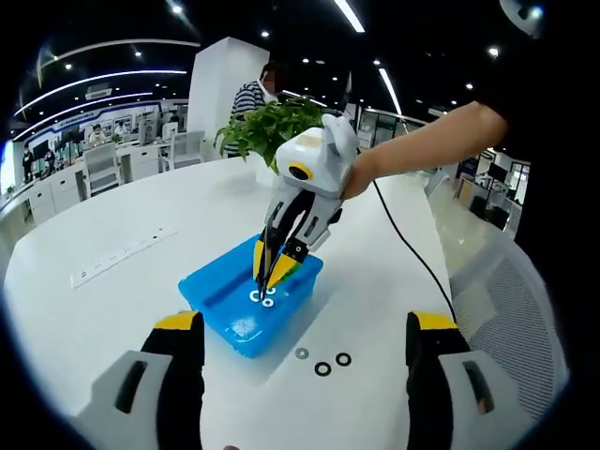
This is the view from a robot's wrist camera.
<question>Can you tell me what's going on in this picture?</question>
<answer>In a bright office, someone's arm holds a white and black gripper over a blue container with small white rings in it, while a few more rings lie on the white table.</answer>
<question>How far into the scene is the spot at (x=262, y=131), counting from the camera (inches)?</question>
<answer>22.1</answer>
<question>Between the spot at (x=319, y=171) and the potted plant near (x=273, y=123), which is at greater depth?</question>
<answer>potted plant near (x=273, y=123)</answer>
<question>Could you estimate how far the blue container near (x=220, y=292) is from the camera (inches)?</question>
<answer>10.2</answer>
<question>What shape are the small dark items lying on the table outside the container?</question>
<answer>They are flat rings, round with a hole in the middle.</answer>
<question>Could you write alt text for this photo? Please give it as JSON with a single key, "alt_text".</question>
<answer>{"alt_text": "A hand-held gripper with yellow-tipped fingers reaches into a blue container on a white table in an office, with small rings nearby and a leafy green plant behind."}</answer>
